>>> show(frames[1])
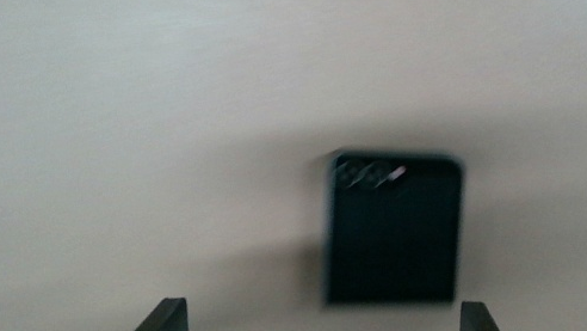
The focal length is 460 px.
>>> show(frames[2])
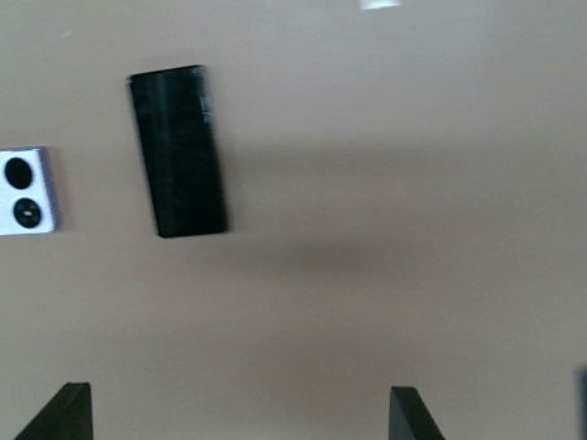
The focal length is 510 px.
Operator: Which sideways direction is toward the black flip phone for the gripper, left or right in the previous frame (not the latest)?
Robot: right
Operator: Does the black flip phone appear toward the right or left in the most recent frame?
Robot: left
